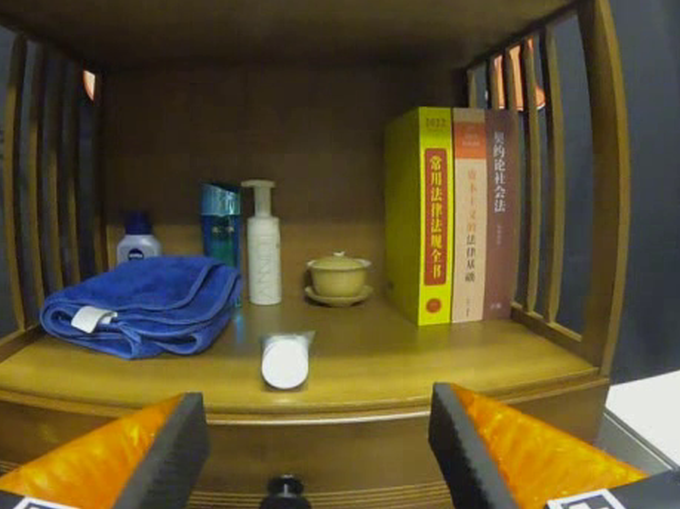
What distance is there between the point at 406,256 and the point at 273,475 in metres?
0.348

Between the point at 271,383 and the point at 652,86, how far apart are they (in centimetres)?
119.4

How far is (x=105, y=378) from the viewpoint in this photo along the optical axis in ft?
1.238

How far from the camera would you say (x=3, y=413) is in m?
0.319

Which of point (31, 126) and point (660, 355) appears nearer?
point (31, 126)

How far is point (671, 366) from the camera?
1.087m

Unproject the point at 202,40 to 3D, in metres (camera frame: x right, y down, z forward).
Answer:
(-0.173, -0.306, 0.538)

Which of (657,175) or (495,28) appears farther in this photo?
(657,175)

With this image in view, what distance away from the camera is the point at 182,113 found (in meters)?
0.657

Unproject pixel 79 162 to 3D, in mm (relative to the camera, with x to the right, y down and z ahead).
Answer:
(-371, -144, 610)

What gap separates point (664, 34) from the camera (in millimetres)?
960

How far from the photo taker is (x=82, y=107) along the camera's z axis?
0.603 m

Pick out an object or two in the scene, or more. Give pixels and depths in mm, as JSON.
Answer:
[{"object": "tabletop", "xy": [382, 370], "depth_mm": 418}, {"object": "white cylinder", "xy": [285, 361], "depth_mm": 391}, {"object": "closed drawer", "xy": [310, 468], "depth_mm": 348}]

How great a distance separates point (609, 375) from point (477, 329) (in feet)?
0.576

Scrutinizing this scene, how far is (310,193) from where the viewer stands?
27.08 inches

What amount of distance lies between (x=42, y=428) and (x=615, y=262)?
50.3 cm

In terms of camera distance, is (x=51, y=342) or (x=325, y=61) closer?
(x=51, y=342)

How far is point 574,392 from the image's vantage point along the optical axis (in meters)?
0.368
